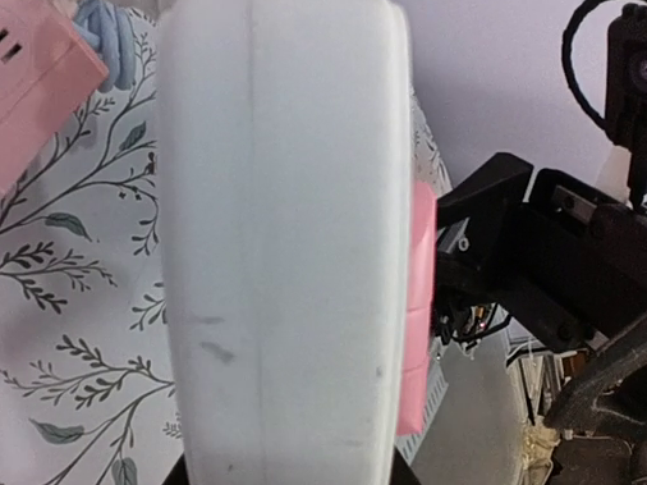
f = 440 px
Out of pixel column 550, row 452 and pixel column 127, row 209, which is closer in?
Pixel column 127, row 209

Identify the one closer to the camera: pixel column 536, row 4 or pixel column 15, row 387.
Pixel column 15, row 387

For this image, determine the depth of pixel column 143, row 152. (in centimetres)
About 24.2 centimeters

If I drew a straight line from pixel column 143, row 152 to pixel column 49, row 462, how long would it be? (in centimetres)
About 18.1 centimeters

